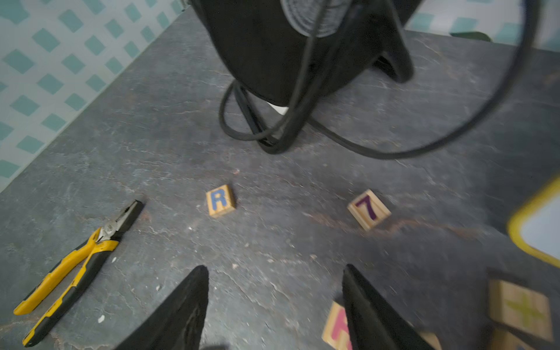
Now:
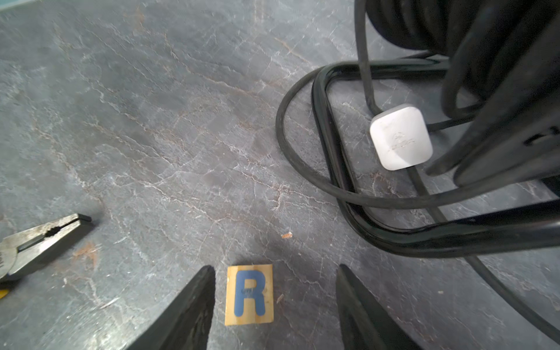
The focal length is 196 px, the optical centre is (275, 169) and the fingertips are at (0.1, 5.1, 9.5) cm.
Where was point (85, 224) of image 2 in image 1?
[139, 203]
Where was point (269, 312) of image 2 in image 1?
[228, 203]
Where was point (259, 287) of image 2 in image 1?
[222, 195]
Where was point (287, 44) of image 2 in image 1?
[217, 70]
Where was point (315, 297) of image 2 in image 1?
[256, 193]
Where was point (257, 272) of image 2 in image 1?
[220, 189]
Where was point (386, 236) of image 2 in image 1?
[276, 147]
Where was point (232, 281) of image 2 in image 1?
[209, 198]
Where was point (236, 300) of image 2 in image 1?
[212, 204]
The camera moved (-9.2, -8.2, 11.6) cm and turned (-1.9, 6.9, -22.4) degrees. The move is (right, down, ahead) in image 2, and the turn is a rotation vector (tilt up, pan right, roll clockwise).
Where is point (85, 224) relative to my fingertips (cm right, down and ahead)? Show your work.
Same point in image 1: (139, 203)
Lens distortion: small
With the camera's turn undone = (139, 203) rotated by (1.9, -6.9, 22.4) degrees = (99, 135)
Shift in y = 135 - 224 = -89 px
Pixels from centre = 135 - 169 = -34 px
Depth = (focal length * move down - pixels from centre * move ahead) / shift = (196 * (-8.2) - (-34) * 11.6) / (-89) = (-1607.2 - (-394.4)) / (-89) = -1212.8 / (-89) = 13.6 cm
Right of the camera ~ -13.2 cm
Down from the camera ~ 3.6 cm
From the fingertips = (right, down, depth) - fingertips = (-13.2, 3.6, 13.6) - (0.1, 5.1, 9.5) = (-13.3, -1.5, 4.1) cm
Between the fingers? no
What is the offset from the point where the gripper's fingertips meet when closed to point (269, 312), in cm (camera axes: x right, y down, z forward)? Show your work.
Same point in image 1: (228, 203)
Lens distortion: small
With the camera's turn undone = (228, 203) rotated by (1.9, -6.9, 22.4) degrees = (194, 172)
Shift in y = 172 - 312 = -140 px
Pixels from centre = 172 - 169 = 3 px
Depth = (focal length * move down - pixels from centre * move ahead) / shift = (196 * (-8.2) - 3 * 11.6) / (-140) = (-1607.2 - 34.8) / (-140) = -1642 / (-140) = 11.7 cm
Right of the camera ~ -0.4 cm
Down from the camera ~ 7.9 cm
From the fingertips = (right, down, depth) - fingertips = (-0.4, 7.9, 11.7) - (0.1, 5.1, 9.5) = (-0.5, 2.8, 2.2) cm
Between the fingers? no
